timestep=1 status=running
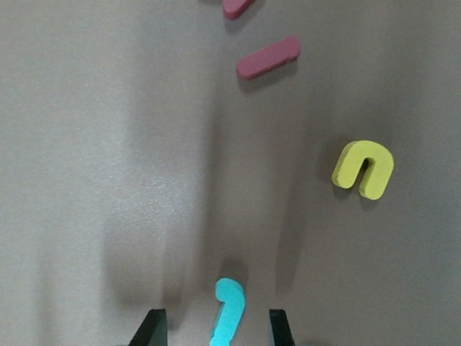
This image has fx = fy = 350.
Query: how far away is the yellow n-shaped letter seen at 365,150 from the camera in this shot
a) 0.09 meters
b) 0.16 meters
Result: b) 0.16 meters
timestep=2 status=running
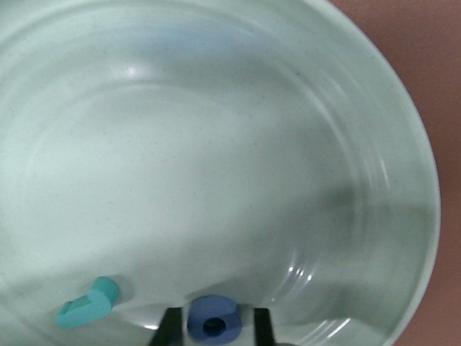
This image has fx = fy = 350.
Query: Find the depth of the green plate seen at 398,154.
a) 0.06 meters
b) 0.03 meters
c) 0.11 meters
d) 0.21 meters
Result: c) 0.11 meters
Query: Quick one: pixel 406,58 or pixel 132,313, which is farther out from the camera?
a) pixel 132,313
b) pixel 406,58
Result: a) pixel 132,313
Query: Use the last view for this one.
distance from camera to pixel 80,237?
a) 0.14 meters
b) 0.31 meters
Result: a) 0.14 meters
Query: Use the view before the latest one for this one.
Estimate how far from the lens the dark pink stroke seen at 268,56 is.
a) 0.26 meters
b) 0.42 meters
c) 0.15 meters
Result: c) 0.15 meters
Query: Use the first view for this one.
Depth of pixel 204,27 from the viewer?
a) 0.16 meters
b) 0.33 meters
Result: a) 0.16 meters
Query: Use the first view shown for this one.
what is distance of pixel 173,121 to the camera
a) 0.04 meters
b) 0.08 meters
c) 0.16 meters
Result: c) 0.16 meters
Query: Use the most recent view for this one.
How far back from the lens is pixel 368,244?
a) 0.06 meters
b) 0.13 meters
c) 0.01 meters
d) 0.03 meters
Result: b) 0.13 meters
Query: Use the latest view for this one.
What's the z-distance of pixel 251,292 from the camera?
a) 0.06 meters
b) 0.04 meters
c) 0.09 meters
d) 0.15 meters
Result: d) 0.15 meters
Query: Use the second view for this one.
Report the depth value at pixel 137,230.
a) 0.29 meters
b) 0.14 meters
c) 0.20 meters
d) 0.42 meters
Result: b) 0.14 meters
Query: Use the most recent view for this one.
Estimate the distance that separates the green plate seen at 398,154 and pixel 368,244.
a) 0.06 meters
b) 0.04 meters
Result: b) 0.04 meters
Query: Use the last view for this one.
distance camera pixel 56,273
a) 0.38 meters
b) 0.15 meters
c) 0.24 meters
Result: b) 0.15 meters
